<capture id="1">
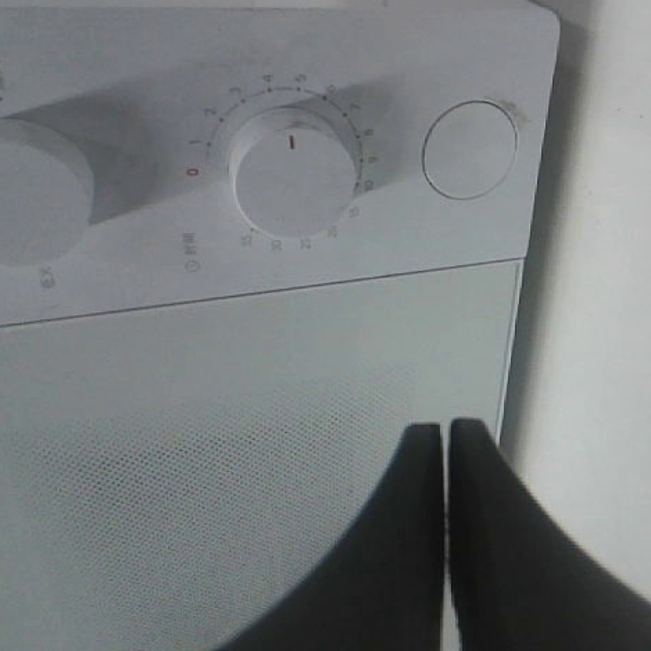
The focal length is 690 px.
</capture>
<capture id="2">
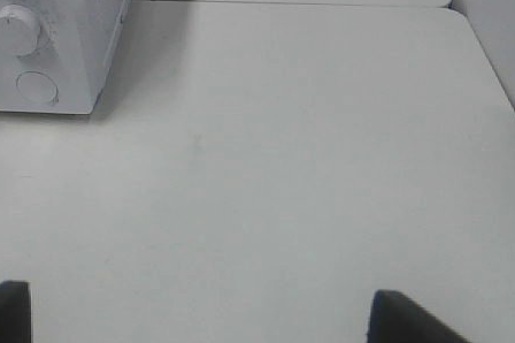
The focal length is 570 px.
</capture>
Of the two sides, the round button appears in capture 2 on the left.
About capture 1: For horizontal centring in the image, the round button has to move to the left.
